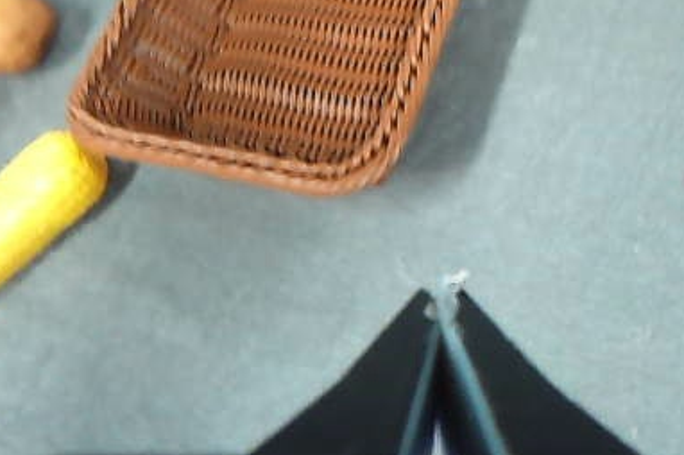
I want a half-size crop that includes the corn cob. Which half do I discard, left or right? Right.
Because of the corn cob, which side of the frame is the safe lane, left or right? Right.
